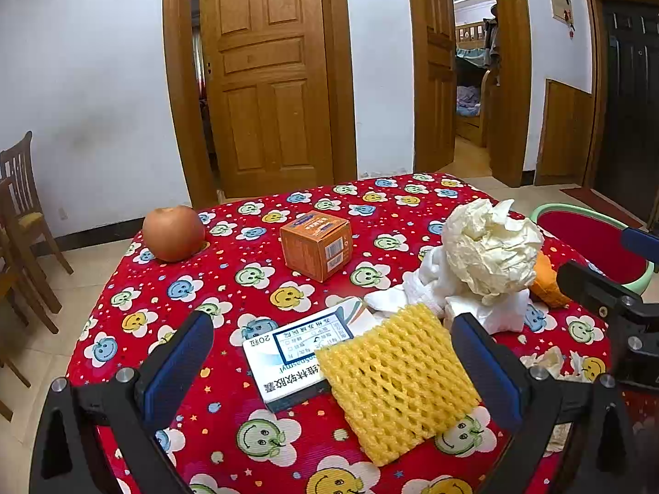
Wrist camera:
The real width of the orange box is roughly 6.8 centimetres.
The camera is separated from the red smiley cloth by 26.1 centimetres.
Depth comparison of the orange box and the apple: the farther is the apple.
